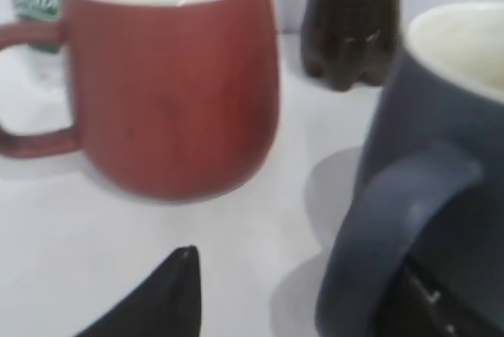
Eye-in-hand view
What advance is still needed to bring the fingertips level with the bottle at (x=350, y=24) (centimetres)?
Roughly 17.3cm
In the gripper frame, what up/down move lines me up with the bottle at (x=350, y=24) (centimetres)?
4.4cm up
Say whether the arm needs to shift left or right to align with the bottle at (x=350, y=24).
Right
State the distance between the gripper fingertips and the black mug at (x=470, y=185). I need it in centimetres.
Roughly 5.0cm
